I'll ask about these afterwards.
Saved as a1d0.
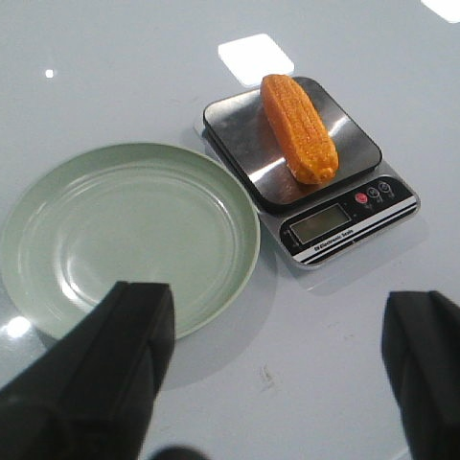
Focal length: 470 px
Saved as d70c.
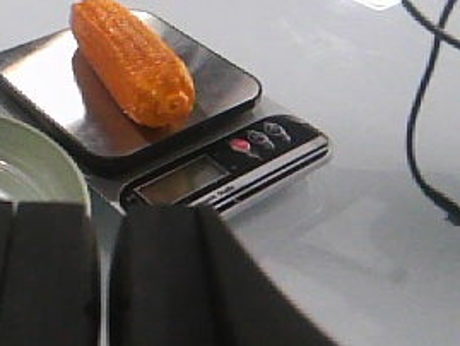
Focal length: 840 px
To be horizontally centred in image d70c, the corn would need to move right.
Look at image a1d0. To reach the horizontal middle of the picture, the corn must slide left.
